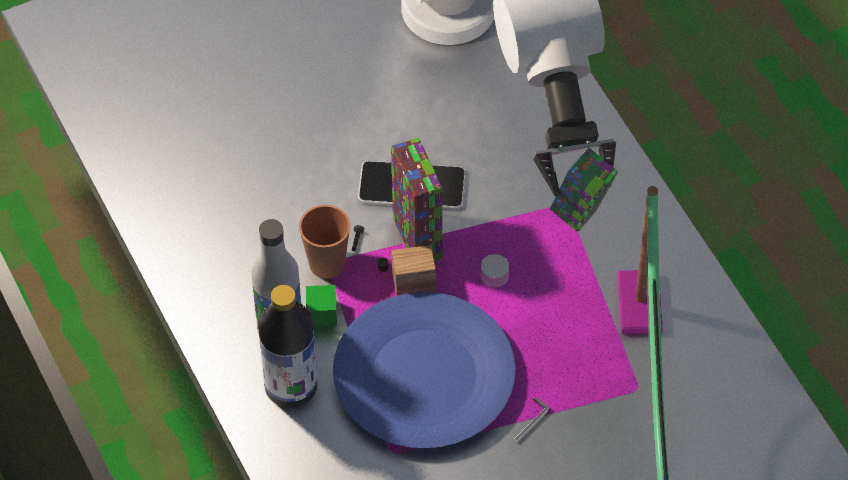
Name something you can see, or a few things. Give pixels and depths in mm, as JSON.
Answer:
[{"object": "cylinder", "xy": [494, 270], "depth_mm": 3560}, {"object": "plate", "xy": [424, 370], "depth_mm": 3498}]

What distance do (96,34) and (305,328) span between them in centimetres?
68.7

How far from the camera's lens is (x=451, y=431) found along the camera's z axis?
3.437 meters

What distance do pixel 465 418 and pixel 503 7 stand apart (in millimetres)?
531

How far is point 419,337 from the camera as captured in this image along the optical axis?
3527 millimetres

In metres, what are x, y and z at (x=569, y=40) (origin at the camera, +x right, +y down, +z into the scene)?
(0.177, -0.243, 3.304)

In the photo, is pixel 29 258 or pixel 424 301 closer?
pixel 424 301

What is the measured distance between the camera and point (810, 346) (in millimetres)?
4393

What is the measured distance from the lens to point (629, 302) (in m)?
3.543

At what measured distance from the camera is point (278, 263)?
3386 millimetres

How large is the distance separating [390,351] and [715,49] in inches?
55.97

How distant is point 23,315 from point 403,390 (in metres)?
0.546

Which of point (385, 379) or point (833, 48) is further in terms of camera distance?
point (833, 48)

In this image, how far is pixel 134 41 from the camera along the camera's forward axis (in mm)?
3808

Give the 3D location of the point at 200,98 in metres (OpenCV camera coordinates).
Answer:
(-0.309, -0.196, 3.752)

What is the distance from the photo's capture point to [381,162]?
144.84 inches

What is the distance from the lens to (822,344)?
4.395m
